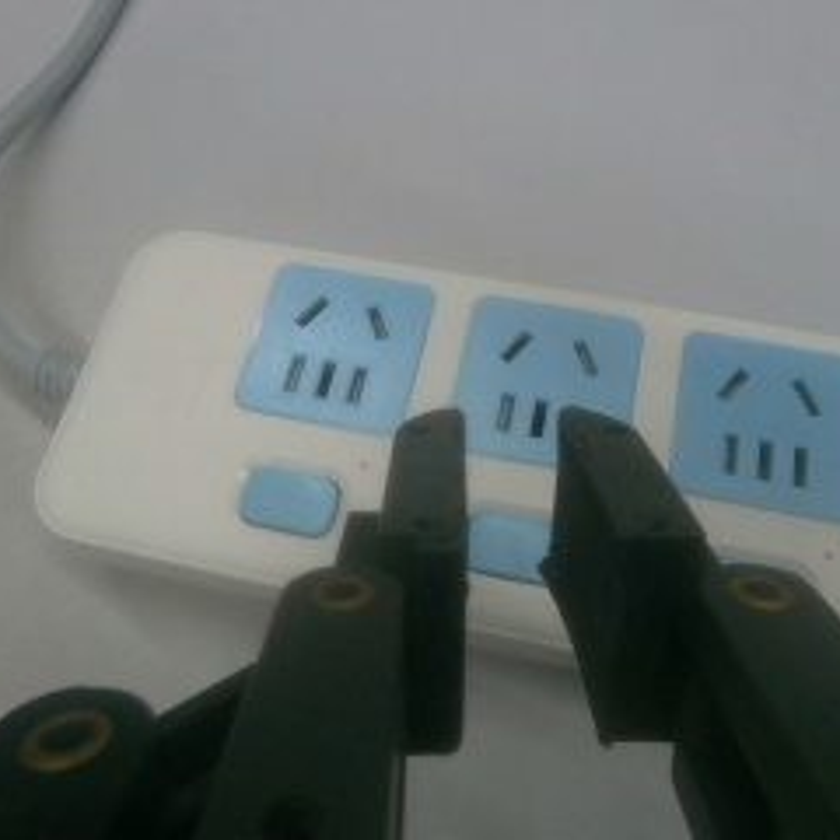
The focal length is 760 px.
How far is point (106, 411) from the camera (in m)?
0.15
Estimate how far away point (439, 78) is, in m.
0.22
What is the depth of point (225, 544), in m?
0.14
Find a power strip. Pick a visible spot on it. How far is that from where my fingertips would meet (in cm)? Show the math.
Where the fingertips would meet: pixel (503, 464), depth ≈ 11.2 cm
Power strip: pixel (278, 348), depth ≈ 15.2 cm
Forward = object depth − fingertip depth = 15.2 − 11.2 = 4.0 cm
Right of the fingertips ≈ -4.2 cm
Down from the fingertips ≈ -2.1 cm
Straight-line distance = √(forward² + right² + down²) = √(4.0² + (-4.2)² + (-2.1)²) = 6.2 cm
